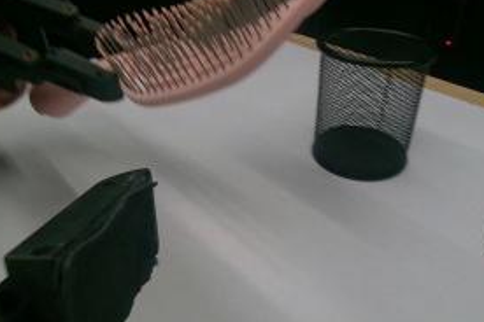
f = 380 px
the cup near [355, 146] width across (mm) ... 75
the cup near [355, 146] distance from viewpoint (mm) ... 292
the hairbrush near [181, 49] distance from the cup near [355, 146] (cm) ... 15
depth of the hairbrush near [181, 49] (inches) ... 7
